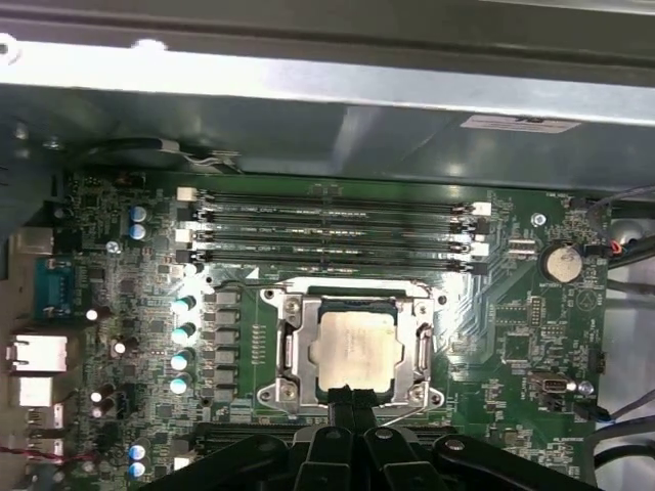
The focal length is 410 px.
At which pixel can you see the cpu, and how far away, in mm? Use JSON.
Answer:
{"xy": [357, 349], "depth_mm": 215}

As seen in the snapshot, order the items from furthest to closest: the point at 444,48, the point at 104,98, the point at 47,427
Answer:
the point at 47,427 → the point at 104,98 → the point at 444,48

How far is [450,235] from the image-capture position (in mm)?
221

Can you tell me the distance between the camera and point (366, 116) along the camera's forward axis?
0.382ft

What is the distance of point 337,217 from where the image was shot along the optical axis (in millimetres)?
219

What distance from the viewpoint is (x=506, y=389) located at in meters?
0.230

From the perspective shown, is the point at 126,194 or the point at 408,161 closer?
the point at 408,161

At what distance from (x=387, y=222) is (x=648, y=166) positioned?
0.373 feet

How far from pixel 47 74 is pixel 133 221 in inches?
6.02

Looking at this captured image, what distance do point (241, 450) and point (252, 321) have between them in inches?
4.70

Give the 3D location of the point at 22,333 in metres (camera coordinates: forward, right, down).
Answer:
(0.185, -0.141, 0.039)

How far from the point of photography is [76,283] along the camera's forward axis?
0.213 metres

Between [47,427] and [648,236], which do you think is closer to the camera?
[47,427]

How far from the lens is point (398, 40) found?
0.068 m

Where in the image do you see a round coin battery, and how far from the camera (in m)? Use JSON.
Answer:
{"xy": [562, 262], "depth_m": 0.222}

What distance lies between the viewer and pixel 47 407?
0.654ft

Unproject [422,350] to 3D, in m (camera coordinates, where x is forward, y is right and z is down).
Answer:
(0.220, 0.051, 0.054)

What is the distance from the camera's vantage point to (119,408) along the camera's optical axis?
0.683 ft

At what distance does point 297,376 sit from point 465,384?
0.095 meters

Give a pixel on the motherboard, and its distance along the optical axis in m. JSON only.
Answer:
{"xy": [512, 339], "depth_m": 0.229}
